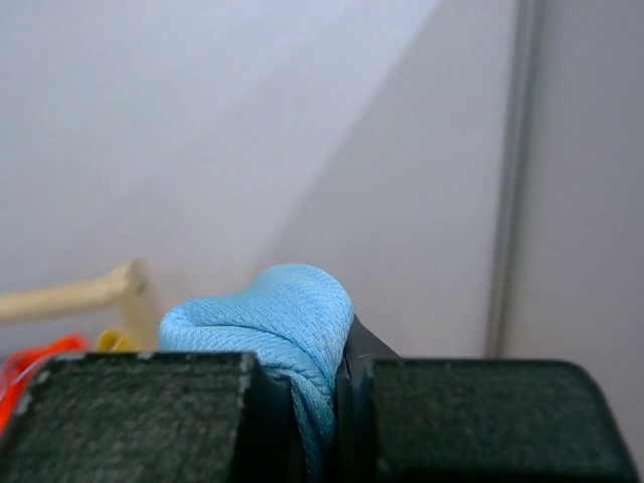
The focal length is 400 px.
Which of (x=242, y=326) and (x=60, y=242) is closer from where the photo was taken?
(x=242, y=326)

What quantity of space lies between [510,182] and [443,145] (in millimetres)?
133

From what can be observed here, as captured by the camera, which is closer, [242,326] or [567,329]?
[242,326]

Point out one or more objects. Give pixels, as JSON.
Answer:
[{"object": "light blue shorts", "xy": [273, 311]}]

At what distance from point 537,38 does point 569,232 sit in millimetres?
271

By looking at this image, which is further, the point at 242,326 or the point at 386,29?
the point at 386,29

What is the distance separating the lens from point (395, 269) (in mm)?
709

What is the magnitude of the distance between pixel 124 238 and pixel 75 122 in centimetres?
18.4

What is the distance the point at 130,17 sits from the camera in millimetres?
492

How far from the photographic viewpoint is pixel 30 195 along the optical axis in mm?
582

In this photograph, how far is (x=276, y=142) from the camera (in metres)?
0.58

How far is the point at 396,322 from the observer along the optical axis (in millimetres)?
767

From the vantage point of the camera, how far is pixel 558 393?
0.03 meters

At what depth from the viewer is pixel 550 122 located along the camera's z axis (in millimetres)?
539

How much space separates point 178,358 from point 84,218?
67.8 cm

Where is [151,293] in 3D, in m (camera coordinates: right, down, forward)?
(-0.166, 0.036, 0.379)

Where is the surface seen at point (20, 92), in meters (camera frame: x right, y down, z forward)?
(-0.404, -0.221, 0.517)

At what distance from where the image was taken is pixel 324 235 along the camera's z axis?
662mm
